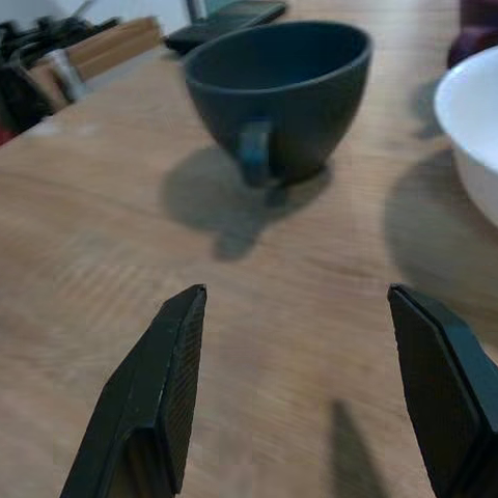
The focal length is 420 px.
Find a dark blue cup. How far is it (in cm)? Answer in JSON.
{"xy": [277, 99], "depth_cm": 17.0}
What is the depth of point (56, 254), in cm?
20.2
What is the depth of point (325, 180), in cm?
21.2
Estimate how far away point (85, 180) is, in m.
0.252
